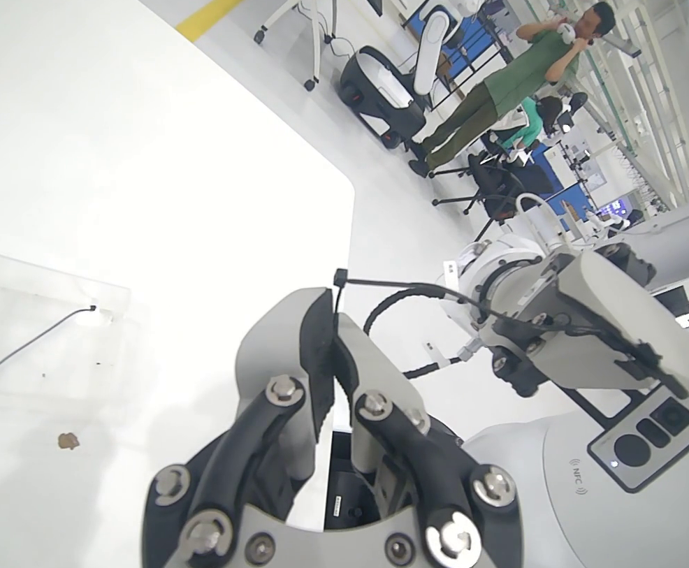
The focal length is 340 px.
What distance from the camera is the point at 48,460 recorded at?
20.4 cm

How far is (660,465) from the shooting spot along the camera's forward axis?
16.6 cm

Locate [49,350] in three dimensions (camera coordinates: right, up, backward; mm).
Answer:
(-226, -50, -234)

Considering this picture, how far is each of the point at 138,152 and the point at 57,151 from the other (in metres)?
0.081

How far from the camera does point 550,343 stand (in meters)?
0.142

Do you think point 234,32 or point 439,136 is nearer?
point 234,32

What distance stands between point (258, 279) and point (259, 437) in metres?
0.354

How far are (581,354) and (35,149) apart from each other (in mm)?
440

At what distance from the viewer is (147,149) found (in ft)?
1.263

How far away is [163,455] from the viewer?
10.00 inches

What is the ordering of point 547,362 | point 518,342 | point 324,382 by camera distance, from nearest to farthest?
point 324,382 < point 547,362 < point 518,342

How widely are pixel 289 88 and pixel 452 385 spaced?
7.197ft

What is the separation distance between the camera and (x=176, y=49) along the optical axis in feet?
1.646

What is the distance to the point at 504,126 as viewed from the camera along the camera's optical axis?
11.613 ft

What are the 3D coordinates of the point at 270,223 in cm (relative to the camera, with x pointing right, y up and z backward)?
(-10.4, 8.5, -47.8)

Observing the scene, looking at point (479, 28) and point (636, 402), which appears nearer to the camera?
point (636, 402)

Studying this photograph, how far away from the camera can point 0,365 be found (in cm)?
20.9
